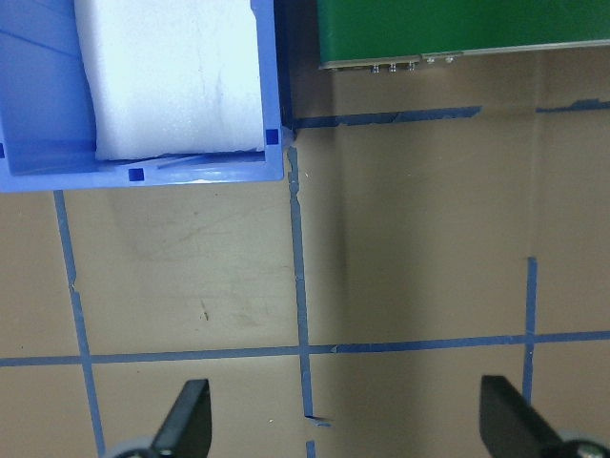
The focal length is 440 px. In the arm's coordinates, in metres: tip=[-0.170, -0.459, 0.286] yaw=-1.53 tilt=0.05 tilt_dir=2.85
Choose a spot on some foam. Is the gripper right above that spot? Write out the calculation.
Foam: at (172, 64)
Where the gripper would land: (326, 240)
Offset right in the image ~ -0.134 m
Offset up in the image ~ 0.169 m
Image right, in the arm's axes = (cos(yaw), sin(yaw)) = (cos(-1.53), sin(-1.53)) = (0.041, -0.999)
Image up, in the arm's axes = (-sin(yaw), cos(yaw)) = (0.999, 0.041)
Move = offset right * image right + offset up * image up = -0.134 * (0.041, -0.999) + 0.169 * (0.999, 0.041) = (0.163, 0.141) m
Goal = tip + move = (-0.170, -0.459) + (0.163, 0.141) = (-0.007, -0.318) m
Distance to move = sqrt(0.163**2 + 0.141**2) = 0.216 m
Lined up (within 0.02 m)? 0.216 >= 0.02, so no
